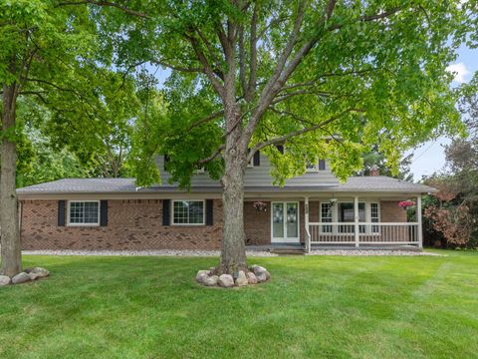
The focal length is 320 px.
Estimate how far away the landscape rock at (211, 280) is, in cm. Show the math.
Edges: (203, 280), (218, 280)
Real size: about 31.8 cm
Size in pixels = 218 - 203 = 15 px
Distance = focal length * real size / size in pixels = 320 * 31.8 / 15 = 678.4 cm
